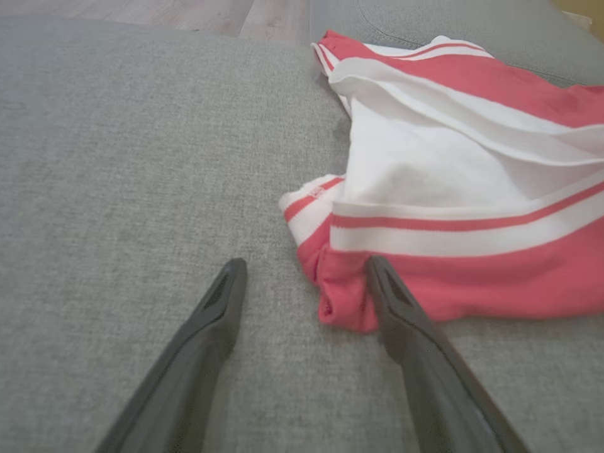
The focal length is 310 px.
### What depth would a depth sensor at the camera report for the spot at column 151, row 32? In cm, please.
22.4 cm

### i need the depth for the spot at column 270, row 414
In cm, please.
7.7 cm

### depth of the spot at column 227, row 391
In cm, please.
7.9 cm

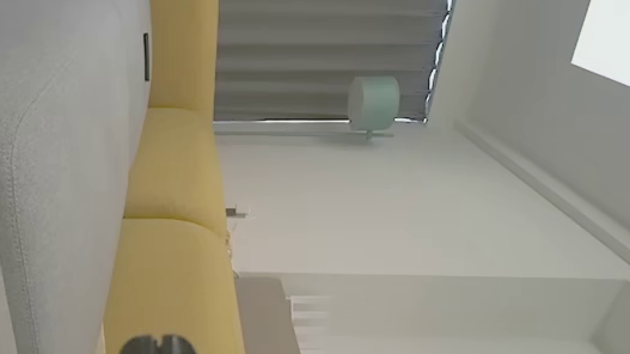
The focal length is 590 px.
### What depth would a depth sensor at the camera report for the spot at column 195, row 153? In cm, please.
230.5 cm

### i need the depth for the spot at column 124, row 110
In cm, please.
137.6 cm

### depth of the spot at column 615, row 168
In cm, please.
300.2 cm

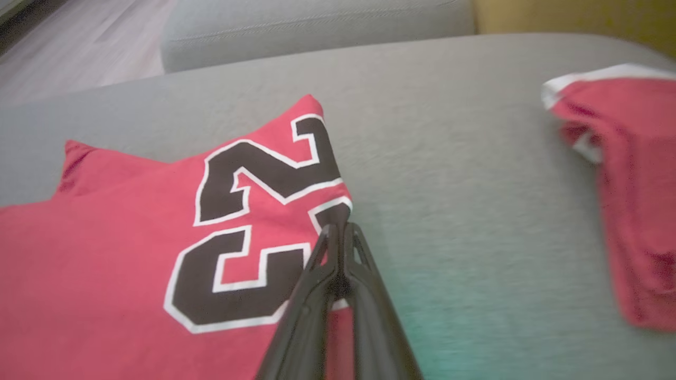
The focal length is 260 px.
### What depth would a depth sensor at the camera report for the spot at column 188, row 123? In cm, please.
22.7 cm

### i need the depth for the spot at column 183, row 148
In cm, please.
20.7 cm

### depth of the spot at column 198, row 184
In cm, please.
17.1 cm

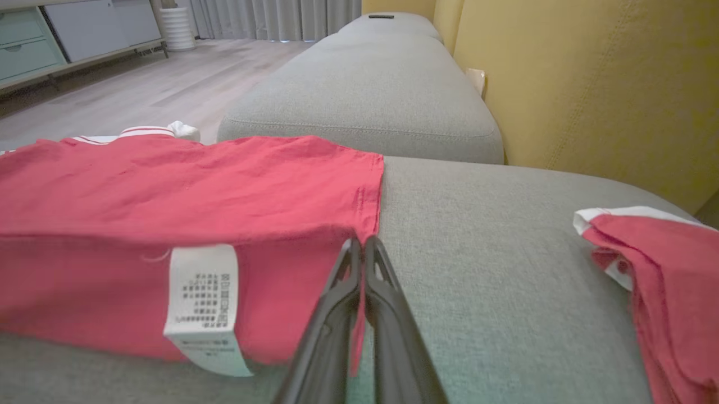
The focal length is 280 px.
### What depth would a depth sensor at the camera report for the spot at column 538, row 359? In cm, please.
14.3 cm

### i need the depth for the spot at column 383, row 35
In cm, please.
110.1 cm

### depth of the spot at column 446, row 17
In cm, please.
146.3 cm

